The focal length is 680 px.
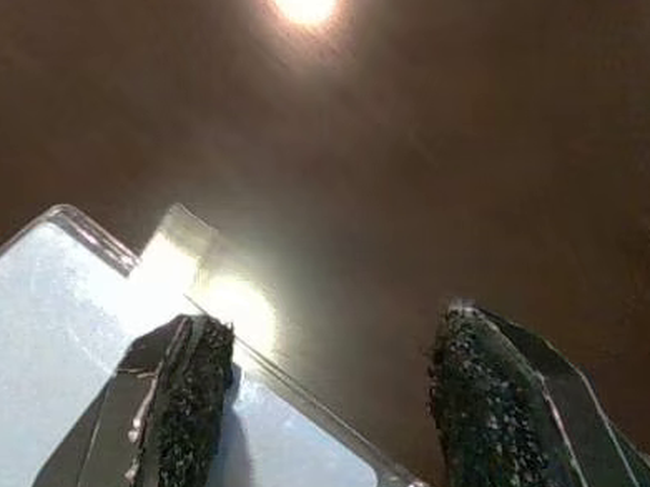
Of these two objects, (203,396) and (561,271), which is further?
(561,271)

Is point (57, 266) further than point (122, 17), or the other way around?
point (122, 17)

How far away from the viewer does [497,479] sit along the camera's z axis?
0.08m

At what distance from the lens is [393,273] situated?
0.15m

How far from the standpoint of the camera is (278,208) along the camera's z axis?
0.510 ft

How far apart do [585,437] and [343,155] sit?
10.4 centimetres

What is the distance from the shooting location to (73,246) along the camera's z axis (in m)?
0.14

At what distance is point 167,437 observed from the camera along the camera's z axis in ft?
0.26

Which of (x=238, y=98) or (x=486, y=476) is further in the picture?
(x=238, y=98)

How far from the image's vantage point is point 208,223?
14.9cm

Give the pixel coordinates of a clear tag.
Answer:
[34,389]

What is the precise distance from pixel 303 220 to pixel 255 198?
13mm

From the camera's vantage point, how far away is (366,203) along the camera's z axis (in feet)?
0.52

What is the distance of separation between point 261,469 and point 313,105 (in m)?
0.10

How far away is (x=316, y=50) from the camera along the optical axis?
0.613 feet

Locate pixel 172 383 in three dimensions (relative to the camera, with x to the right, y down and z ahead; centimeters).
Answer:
(-2.0, 1.8, 8.4)

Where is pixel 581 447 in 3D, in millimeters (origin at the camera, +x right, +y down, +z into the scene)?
(27, 22, 74)

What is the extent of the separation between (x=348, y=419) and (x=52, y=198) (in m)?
0.08
